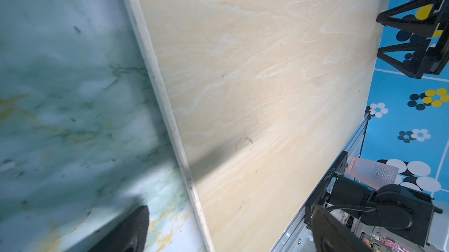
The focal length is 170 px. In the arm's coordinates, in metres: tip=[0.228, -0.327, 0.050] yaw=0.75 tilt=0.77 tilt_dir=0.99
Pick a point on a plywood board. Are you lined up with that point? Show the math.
Plywood board: at (259, 53)
Where the gripper would land if it went straight down: (200, 190)
Gap right in the picture ≈ 0.051 m
Gap up in the picture ≈ 0.085 m
Picture right, in the arm's axes = (cos(yaw), sin(yaw)) = (cos(0.75), sin(0.75)) = (0.732, 0.682)
Picture up, in the arm's axes = (-sin(yaw), cos(yaw)) = (-0.682, 0.732)
Move = gap right × picture right + gap up × picture up = 0.051 × (0.732, 0.682) + 0.085 × (-0.682, 0.732) = (-0.021, 0.097) m
New position = tip + move = (0.228, -0.327) + (-0.021, 0.097) = (0.207, -0.230) m
Length of the move = √((-0.021)² + 0.097²) = 0.099 m
Lined up (within 0.02 m)? 0.099 ≥ 0.02, so no
